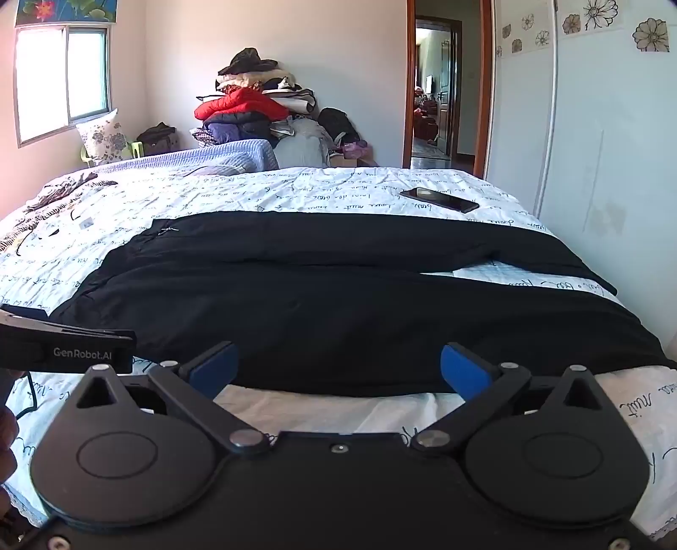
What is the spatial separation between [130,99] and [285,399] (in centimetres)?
331.9

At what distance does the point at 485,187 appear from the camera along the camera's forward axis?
2.284 feet

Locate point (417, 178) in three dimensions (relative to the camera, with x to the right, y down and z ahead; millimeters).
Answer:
(187, -248, 751)

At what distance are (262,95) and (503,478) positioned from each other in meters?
2.377

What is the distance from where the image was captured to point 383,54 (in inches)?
83.79

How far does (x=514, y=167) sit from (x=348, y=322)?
1.281 m

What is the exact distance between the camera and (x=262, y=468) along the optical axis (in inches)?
1.86

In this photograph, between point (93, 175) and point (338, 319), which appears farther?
point (93, 175)

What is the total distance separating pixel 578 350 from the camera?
235mm

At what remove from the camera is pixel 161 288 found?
13.26 inches

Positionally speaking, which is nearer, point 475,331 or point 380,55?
point 475,331

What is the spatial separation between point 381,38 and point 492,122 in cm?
140.0

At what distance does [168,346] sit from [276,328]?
10.3 cm

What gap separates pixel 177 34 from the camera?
2.033 m

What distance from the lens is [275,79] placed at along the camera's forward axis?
6.668ft

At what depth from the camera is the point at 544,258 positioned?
1.253ft

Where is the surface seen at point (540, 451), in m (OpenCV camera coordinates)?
(0.038, 0.033, 0.045)

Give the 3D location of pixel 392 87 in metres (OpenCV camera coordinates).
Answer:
(0.411, -1.588, 2.275)

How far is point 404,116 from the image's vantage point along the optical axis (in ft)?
7.891

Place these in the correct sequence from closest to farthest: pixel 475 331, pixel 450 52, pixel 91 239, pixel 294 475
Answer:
pixel 294 475
pixel 475 331
pixel 91 239
pixel 450 52

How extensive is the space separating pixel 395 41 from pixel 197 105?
1.871 m

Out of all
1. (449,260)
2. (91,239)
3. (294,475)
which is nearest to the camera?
(294,475)

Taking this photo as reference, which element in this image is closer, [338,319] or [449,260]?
[338,319]
